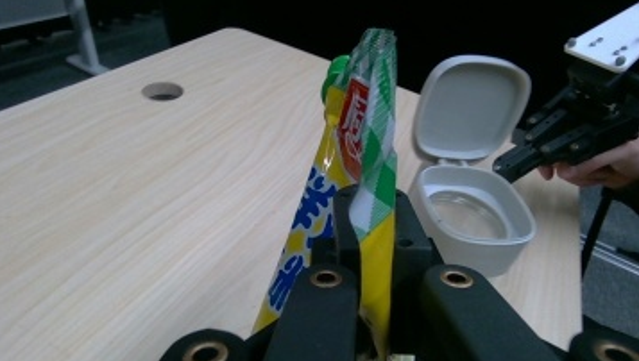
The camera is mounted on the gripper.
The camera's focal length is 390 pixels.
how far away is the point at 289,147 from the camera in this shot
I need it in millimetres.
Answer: 452
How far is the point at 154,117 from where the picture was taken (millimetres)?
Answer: 460
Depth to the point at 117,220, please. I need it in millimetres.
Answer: 337
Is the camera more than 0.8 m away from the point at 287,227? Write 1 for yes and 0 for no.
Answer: 0
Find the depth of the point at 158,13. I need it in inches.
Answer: 96.6
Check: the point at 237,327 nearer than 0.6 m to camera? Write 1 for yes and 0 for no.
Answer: 1
